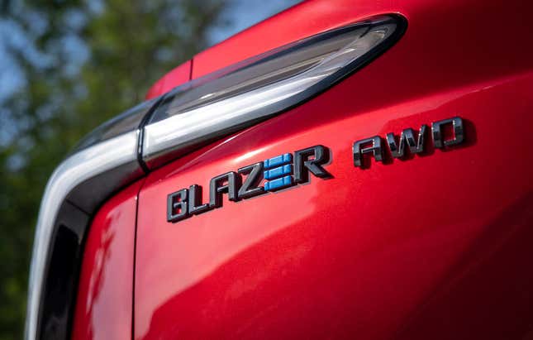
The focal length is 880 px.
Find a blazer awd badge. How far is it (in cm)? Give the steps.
Location: (301, 169)
Opposite edges: (167, 206), (462, 124)
Apparent size = sqrt((462 - 167)**2 + (206 - 124)**2) = 306 px
True size ~ 29.0 cm
Depth = focal length * true size / apparent size = 880 * 29.0 / 306 = 83.4 cm
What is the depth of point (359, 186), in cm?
79.6
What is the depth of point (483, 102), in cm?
76.7
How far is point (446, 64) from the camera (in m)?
0.802
